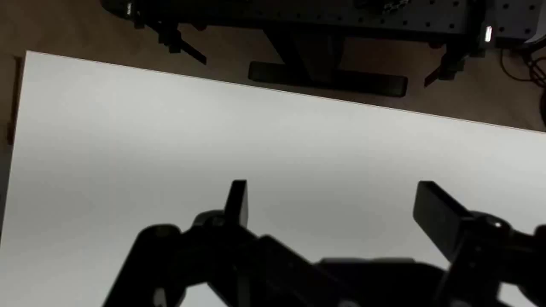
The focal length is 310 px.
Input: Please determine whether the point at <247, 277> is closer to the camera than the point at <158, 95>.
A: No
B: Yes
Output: B
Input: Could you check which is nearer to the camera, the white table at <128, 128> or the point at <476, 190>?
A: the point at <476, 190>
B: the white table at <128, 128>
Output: A
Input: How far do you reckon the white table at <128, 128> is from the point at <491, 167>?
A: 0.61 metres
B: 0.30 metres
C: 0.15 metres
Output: A
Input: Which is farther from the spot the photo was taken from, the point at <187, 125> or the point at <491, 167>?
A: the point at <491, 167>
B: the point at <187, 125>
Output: B
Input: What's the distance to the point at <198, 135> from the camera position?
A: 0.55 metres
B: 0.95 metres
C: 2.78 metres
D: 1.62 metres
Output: A
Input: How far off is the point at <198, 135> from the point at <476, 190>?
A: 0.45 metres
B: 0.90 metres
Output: A
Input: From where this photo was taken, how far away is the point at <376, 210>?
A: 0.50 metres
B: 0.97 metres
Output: A
